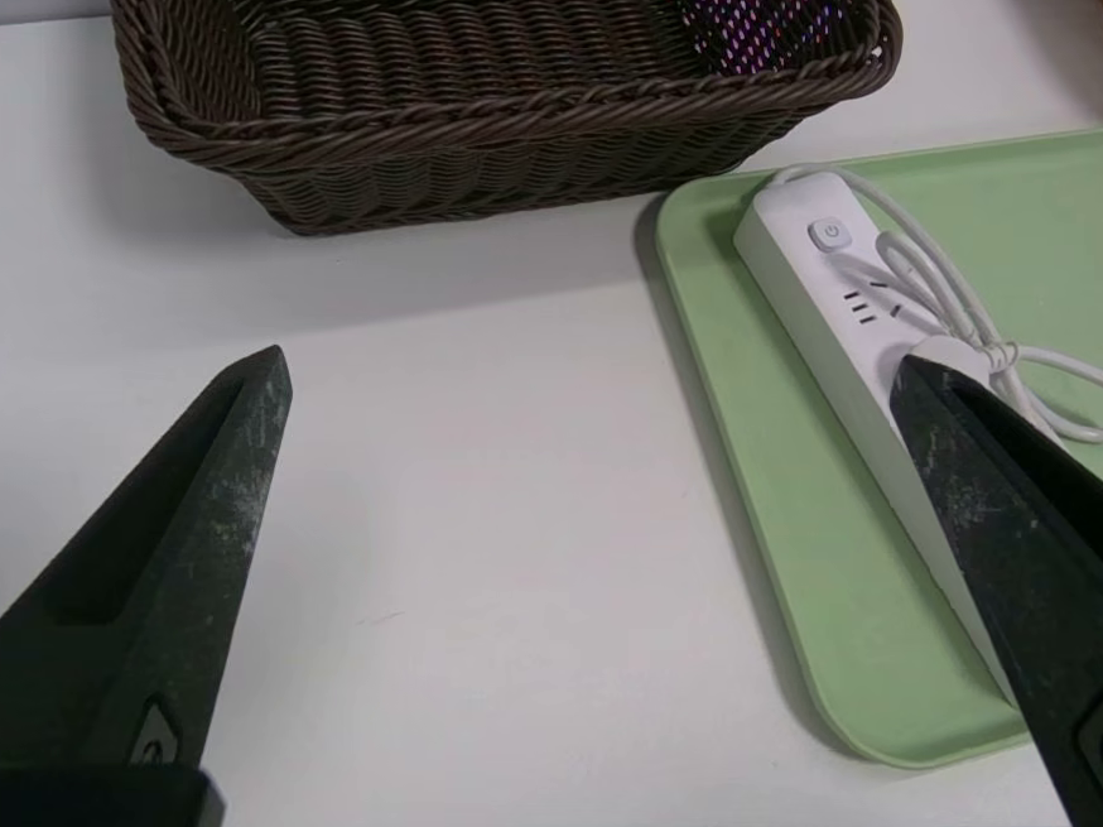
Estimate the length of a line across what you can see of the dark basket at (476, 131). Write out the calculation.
Real size ≈ 27.8 cm
Opposite edges: (125, 89), (878, 89)
Apparent size = 878 − 125 = 753 px
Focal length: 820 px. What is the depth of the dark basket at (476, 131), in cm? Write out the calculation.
Depth = focal length × real size ÷ apparent size = 820 × 27.8 ÷ 753 = 30.3 cm
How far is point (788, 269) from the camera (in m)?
0.354
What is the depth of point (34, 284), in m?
0.355
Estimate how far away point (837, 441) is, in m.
0.349
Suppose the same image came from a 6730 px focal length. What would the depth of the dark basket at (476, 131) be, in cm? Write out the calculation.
Depth = focal length × real size ÷ apparent size = 6730 × 27.8 ÷ 753 = 248.5 cm
